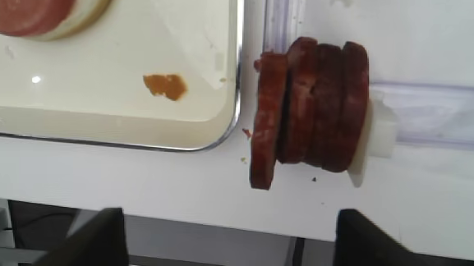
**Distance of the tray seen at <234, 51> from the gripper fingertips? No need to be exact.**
13 centimeters

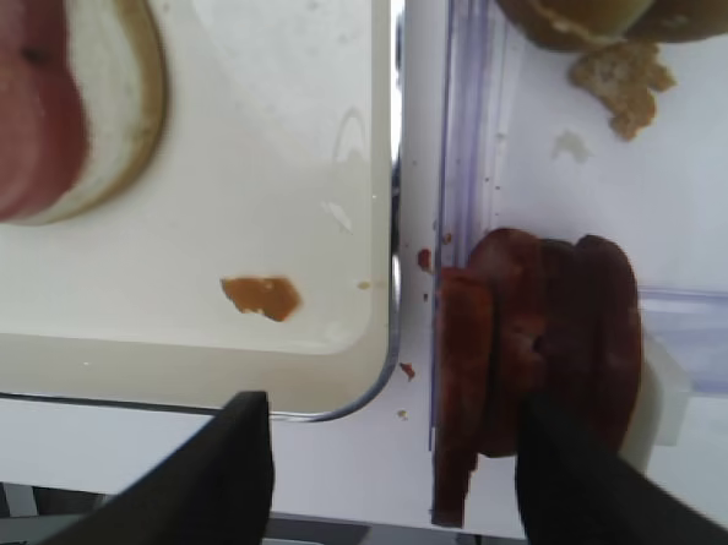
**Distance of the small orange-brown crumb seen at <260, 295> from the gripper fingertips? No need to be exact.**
9 centimeters

